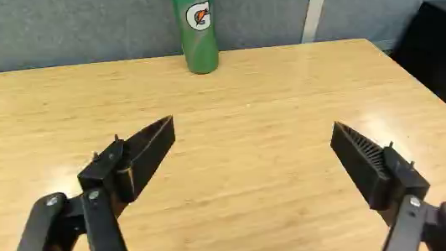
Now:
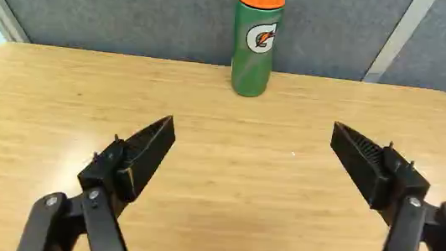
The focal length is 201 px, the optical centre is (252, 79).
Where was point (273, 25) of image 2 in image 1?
[206, 3]
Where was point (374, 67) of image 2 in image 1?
[306, 31]
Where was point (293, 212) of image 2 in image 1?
[253, 143]
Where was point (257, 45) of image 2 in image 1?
[197, 23]
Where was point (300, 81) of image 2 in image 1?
[248, 53]
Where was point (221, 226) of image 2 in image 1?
[196, 166]
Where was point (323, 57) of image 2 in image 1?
[263, 30]
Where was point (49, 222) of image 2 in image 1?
on the gripper
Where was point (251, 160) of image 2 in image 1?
[214, 118]
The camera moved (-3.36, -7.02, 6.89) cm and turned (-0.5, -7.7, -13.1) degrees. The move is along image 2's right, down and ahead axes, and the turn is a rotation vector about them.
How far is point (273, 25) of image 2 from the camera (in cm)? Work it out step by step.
Match in image 1: (206, 3)
Lens distortion: small
Corrected for the turn = (206, 3) rotated by (0.5, 7.7, 13.1) degrees = (252, -3)
Disparity in y = -3 - 25 = -28 px
Pixels from centre = -3 - 79 = -82 px
Depth = (focal length * move down - pixels from centre * move ahead) / disparity = (201 * (-7.02) - (-82) * 6.89) / (-28) = (-1411.02 - (-564.98)) / (-28) = -846.04 / (-28) = 30.2 cm
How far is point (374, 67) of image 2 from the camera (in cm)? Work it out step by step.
Match in image 1: (306, 31)
Lens distortion: small
Corrected for the turn = (306, 31) rotated by (0.5, 7.7, 13.1) degrees = (347, 44)
Disparity in x = 347 - 374 = -27 px
Pixels from centre = 347 - 252 = 95 px
Depth = (focal length * move right - pixels from centre * move ahead) / disparity = (201 * (-3.36) - 95 * 6.89) / (-27) = (-675.36 - 654.55) / (-27) = -1329.91 / (-27) = 49.3 cm
